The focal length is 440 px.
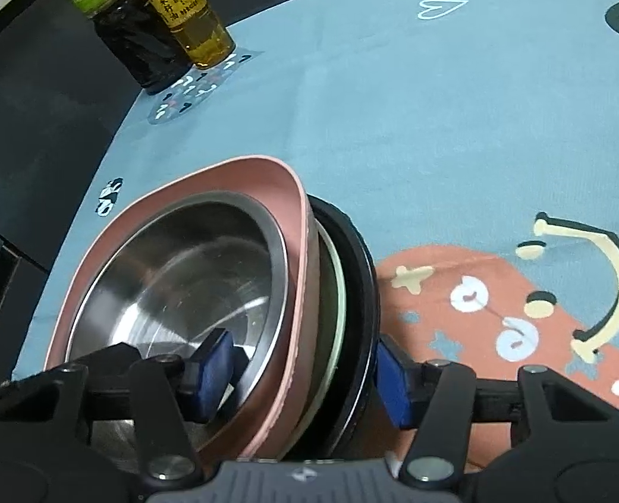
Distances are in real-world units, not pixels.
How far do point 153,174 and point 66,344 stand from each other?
0.254 meters

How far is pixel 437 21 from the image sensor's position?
342 millimetres

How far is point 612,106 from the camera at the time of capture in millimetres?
218

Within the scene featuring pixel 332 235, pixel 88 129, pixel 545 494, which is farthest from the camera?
pixel 88 129

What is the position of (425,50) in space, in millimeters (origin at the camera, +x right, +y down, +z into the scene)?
(95, -162, 325)

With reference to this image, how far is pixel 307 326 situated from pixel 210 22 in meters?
0.447

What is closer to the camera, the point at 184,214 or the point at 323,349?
the point at 323,349

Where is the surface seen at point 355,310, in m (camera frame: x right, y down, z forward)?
(0.015, 0.020, 0.146)

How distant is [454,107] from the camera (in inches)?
10.90

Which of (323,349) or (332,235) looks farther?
(332,235)

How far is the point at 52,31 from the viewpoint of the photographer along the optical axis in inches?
21.16

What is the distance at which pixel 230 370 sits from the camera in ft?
0.427

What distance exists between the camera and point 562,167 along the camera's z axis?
21.5 centimetres

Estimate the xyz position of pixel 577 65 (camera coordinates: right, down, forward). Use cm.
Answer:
(18.8, -12.8, 24.8)

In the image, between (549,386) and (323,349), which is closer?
(549,386)

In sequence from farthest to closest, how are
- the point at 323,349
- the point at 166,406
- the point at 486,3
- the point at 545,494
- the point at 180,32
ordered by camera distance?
the point at 180,32 → the point at 486,3 → the point at 323,349 → the point at 166,406 → the point at 545,494

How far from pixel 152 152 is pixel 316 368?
361mm

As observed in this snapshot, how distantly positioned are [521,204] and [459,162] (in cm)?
5.0

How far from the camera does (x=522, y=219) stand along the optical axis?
211mm

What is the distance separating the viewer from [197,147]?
1.278ft

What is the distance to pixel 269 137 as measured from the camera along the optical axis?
34.7cm

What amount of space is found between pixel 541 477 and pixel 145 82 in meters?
0.569

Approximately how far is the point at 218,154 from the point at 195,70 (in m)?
0.205
